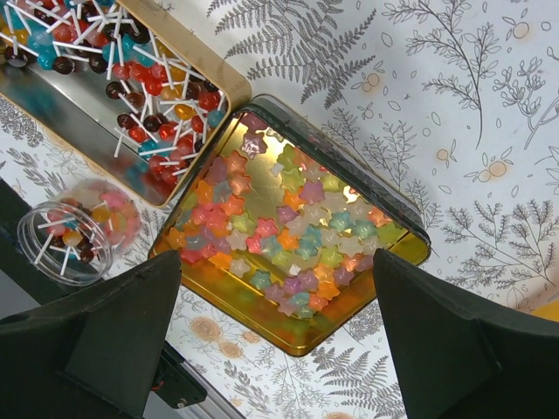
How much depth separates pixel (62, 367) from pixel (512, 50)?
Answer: By about 6.0 in.
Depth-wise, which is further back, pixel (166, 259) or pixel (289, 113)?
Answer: Farther: pixel (289, 113)
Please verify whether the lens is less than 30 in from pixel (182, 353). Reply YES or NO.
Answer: YES.
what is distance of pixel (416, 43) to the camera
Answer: Pixel (416, 43) sits about 9.1 in away.
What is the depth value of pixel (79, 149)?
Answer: I'd estimate 10.5 in.
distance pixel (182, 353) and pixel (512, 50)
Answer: I get 17.9 in.
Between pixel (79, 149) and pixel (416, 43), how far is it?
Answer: Straight line: 10.3 in.
